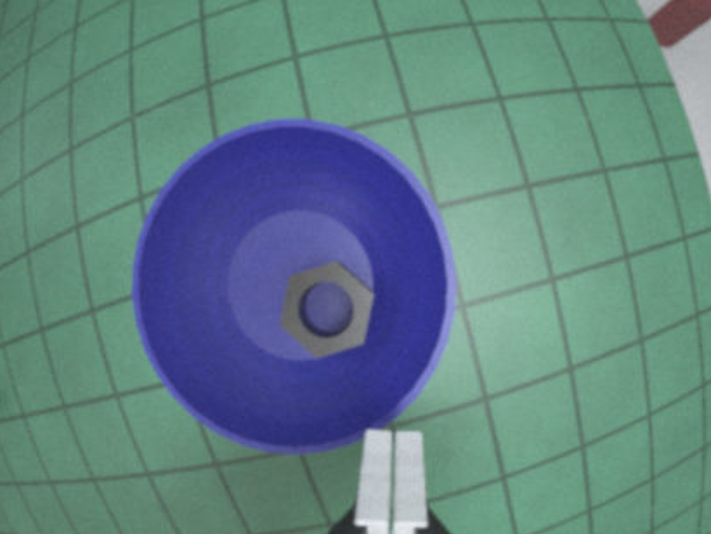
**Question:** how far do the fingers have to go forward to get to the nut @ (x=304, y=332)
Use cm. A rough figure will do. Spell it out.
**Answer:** Four centimetres

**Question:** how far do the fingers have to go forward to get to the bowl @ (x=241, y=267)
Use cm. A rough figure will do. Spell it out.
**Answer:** Six centimetres

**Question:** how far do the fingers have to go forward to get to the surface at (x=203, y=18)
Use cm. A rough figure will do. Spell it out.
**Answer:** Ten centimetres

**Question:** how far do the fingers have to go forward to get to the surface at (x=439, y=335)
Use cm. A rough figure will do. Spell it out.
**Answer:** Three centimetres

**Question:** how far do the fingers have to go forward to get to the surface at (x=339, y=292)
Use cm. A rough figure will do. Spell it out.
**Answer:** Six centimetres

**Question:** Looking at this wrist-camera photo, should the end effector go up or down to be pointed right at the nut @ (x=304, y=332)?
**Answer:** Up

